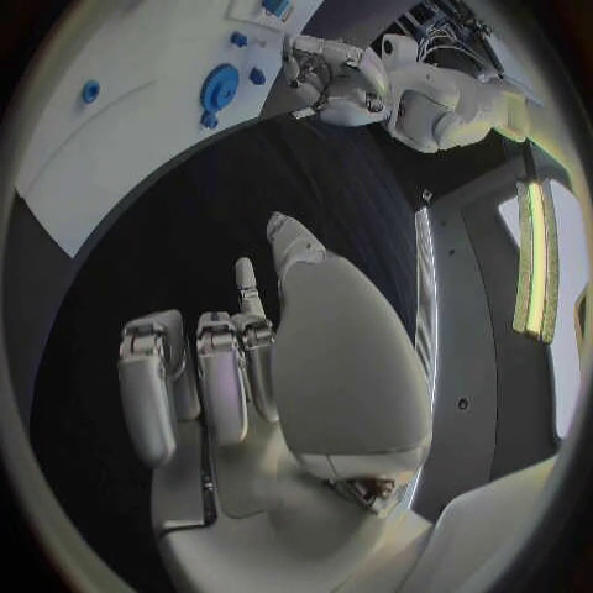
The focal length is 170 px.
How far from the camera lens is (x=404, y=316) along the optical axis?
51.99 inches

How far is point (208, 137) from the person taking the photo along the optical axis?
0.700ft

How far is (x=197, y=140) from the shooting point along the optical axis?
19.5 centimetres

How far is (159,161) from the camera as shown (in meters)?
0.157

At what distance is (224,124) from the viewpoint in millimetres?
220

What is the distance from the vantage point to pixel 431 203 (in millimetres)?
2002
